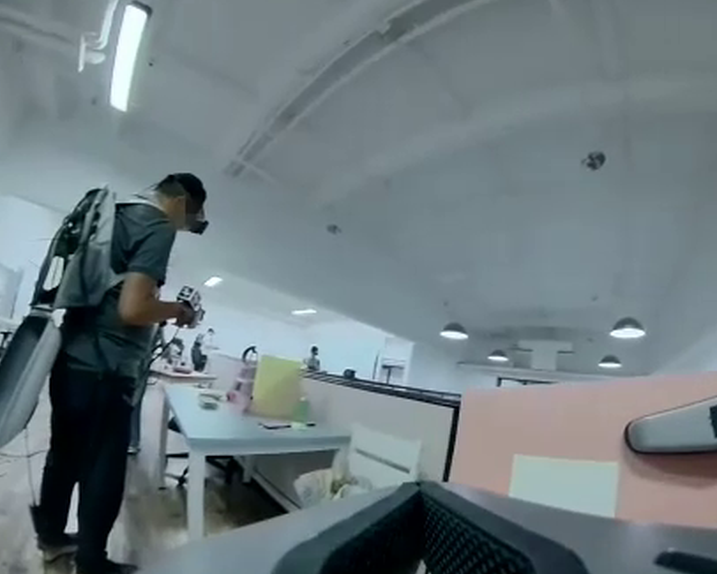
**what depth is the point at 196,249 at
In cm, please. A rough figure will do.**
353cm.

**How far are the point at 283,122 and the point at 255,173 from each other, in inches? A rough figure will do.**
38in.

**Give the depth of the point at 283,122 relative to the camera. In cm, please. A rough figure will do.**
292cm.

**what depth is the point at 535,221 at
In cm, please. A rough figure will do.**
325cm.

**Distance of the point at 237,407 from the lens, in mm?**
1332mm.

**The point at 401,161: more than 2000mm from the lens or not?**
Yep.

